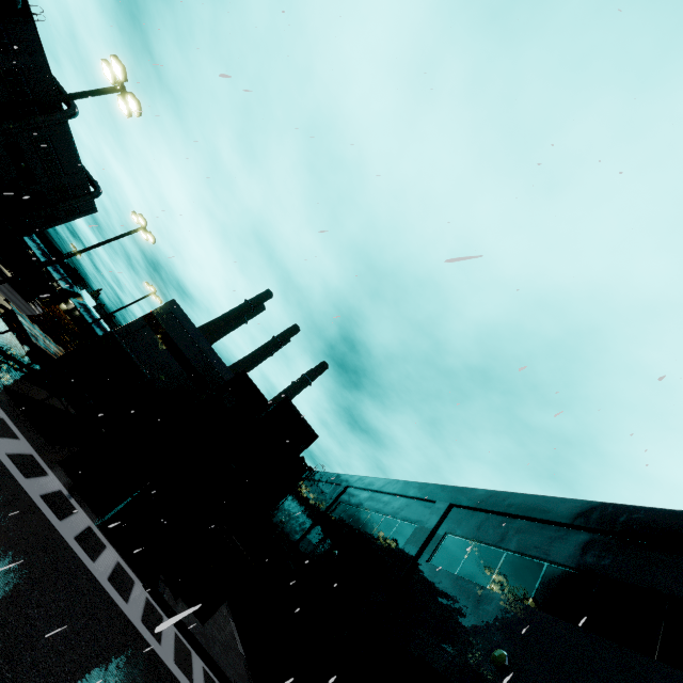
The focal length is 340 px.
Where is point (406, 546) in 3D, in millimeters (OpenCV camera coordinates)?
(2815, 8958, 14891)

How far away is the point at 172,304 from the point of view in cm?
3412

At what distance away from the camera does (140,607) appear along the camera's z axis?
956cm

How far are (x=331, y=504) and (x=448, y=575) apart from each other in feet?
42.5

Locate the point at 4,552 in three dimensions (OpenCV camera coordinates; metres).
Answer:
(-5.99, 3.75, 6.08)

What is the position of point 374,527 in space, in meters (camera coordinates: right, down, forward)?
(1.76, 10.09, 18.50)

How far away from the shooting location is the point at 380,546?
16.5m

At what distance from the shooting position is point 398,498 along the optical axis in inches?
752

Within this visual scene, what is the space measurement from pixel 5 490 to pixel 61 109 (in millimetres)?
49092

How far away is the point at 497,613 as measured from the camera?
10055 mm

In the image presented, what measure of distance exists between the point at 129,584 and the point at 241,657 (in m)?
7.71

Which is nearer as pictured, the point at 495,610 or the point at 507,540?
the point at 495,610

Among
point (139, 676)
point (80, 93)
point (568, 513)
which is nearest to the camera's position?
point (139, 676)

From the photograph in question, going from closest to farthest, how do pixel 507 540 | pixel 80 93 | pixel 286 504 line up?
1. pixel 507 540
2. pixel 80 93
3. pixel 286 504

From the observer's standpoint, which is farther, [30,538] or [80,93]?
[80,93]

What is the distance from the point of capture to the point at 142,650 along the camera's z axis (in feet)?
26.2

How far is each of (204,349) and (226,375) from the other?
3.38 metres

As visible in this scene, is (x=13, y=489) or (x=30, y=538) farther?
(x=13, y=489)

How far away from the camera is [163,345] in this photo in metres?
33.0

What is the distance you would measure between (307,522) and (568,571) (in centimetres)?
1768

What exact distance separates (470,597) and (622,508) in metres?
5.41

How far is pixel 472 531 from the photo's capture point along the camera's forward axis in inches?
528

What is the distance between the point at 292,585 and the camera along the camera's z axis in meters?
19.2
